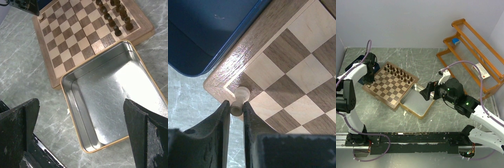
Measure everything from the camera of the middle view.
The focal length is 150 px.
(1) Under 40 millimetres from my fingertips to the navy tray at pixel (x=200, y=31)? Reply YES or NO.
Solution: NO
